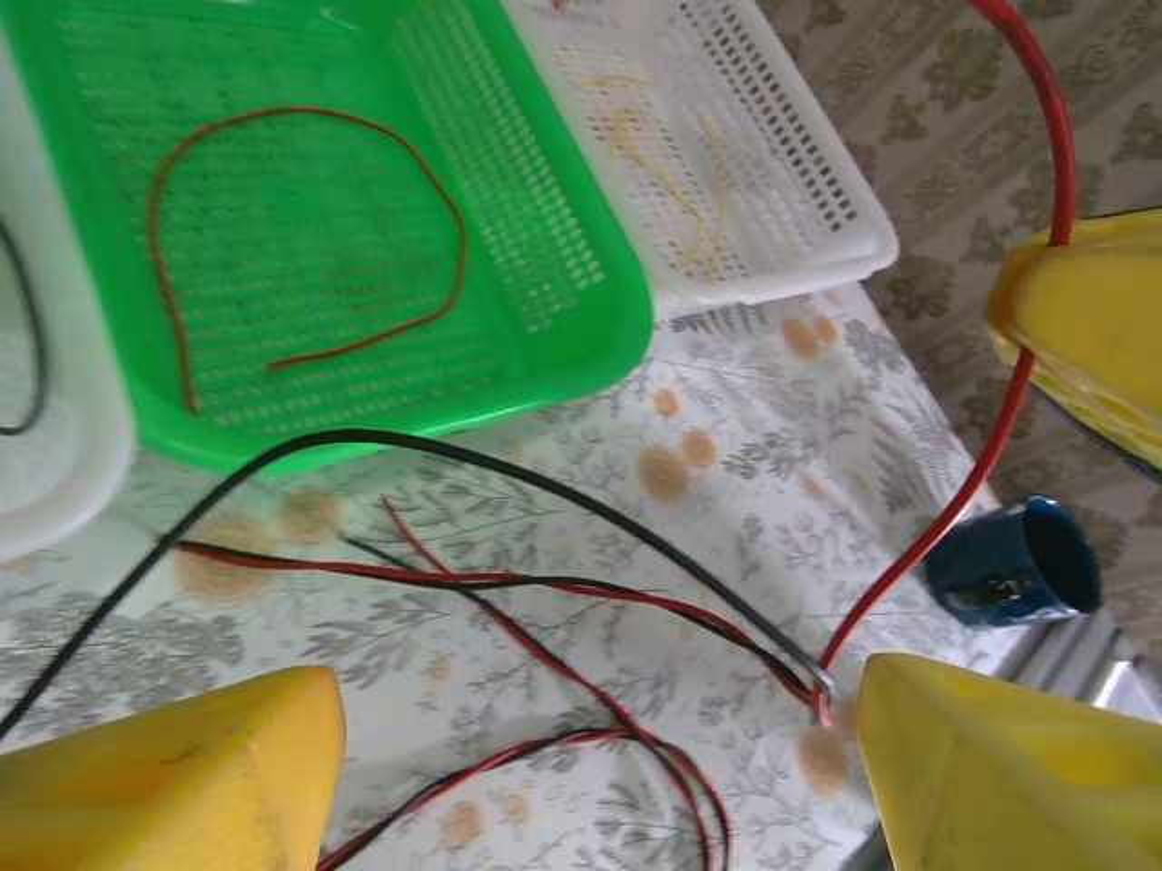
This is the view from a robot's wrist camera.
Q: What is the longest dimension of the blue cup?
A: 11.7cm
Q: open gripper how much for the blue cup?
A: 7.9cm
